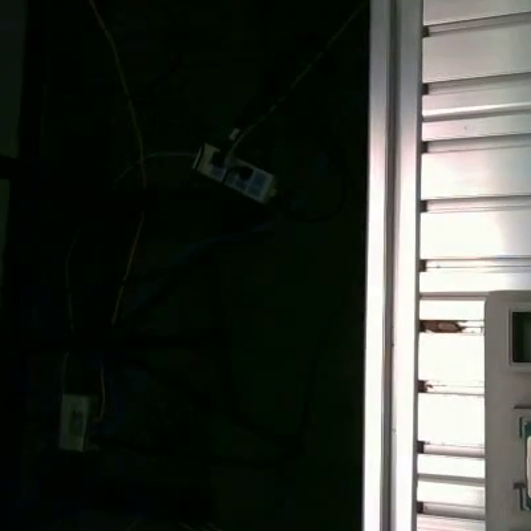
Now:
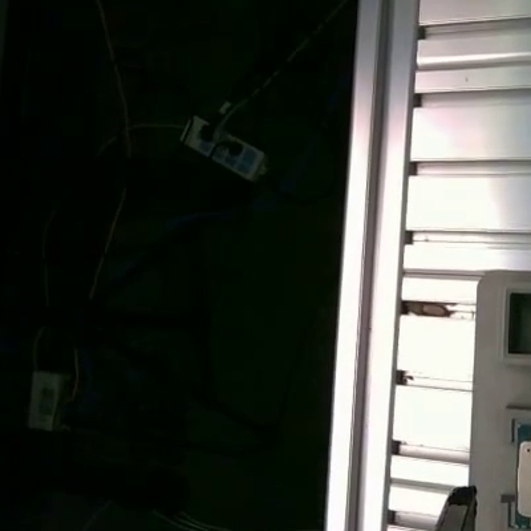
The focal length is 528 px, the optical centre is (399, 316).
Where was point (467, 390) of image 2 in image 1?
[480, 395]
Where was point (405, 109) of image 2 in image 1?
[414, 155]
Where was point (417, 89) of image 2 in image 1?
[424, 138]
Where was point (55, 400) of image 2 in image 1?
[83, 421]
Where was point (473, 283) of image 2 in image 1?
[480, 303]
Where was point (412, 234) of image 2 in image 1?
[425, 262]
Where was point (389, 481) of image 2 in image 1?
[416, 476]
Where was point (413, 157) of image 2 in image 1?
[423, 196]
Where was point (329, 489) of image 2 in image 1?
[365, 485]
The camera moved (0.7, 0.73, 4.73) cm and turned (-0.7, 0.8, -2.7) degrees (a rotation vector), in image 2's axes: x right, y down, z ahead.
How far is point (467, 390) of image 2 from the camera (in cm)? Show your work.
Same point in image 1: (480, 395)
Lens distortion: small
Corrected for the turn = (480, 395) rotated by (0.7, -0.8, 2.7) degrees = (469, 392)
Shift in x = 469 − 467 = 2 px, too small to triangulate
Depth ≈ 28.4 cm
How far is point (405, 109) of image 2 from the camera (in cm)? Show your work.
Same point in image 1: (414, 155)
Lens distortion: small
Corrected for the turn = (414, 155) rotated by (0.7, -0.8, 2.7) degrees = (414, 149)
Shift in y = 149 − 109 = 40 px
Pixels from centre = 149 − 316 = -167 px
Depth = (focal length × move down − pixels from centre × move ahead) ÷ shift = (528 × 0.73 − (-167) × 4.73) ÷ 40 = (385.44 − (-789.91)) ÷ 40 = 1175.35 ÷ 40 = 29.4 cm
